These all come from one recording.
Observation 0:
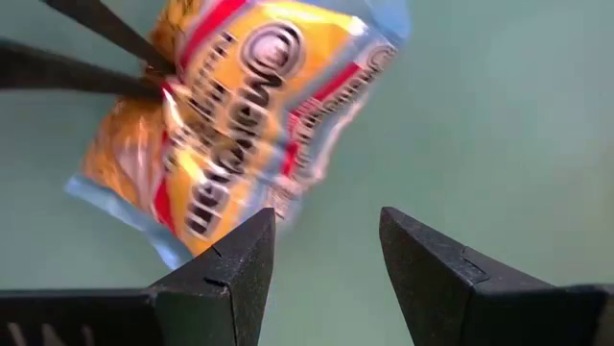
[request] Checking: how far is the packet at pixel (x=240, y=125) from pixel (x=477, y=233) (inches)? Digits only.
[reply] 5.4
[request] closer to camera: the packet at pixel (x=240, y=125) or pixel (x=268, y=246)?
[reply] pixel (x=268, y=246)
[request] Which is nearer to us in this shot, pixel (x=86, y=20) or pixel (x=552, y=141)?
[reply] pixel (x=86, y=20)
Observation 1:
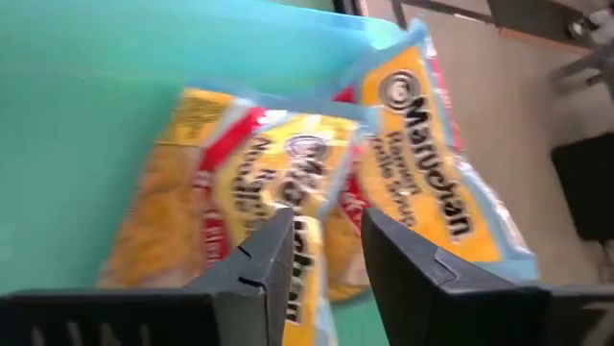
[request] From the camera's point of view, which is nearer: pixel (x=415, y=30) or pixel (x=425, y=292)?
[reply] pixel (x=425, y=292)
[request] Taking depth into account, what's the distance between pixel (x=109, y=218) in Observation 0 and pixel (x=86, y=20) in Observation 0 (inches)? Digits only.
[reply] 4.3
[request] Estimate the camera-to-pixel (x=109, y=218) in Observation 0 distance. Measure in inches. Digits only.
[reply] 7.4
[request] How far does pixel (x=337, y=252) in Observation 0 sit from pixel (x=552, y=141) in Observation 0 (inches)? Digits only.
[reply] 5.0
